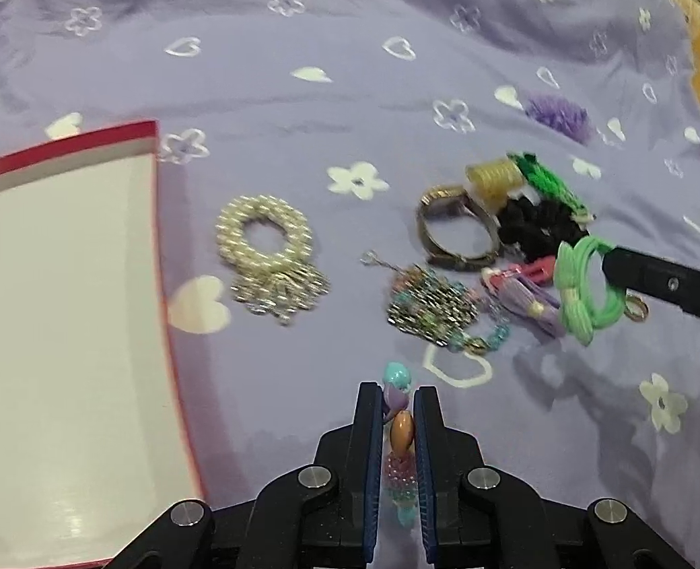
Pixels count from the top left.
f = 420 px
farther from camera: the point at (170,15) or the point at (153,380)?
Answer:
the point at (170,15)
Compute the norm of the vector from the watch at (453,224) to the open red box at (45,355). Measure in cm.
Answer:
around 26.9 centimetres
Tell me how far into the scene the open red box at (45,355) sits, measured from the camera. Measure in cm.
Answer:
around 17.8 centimetres
Which is the closer of the two, the yellow clip at (494,180) or the purple pompom at (558,113)?
Answer:
the yellow clip
What's the z-distance of the point at (84,157) from the camera? Measure in cm.
Answer:
around 26.8 centimetres
Please tell me whether the watch at (453,224) or the point at (219,361) is farther from the camera.
Answer:
the watch at (453,224)
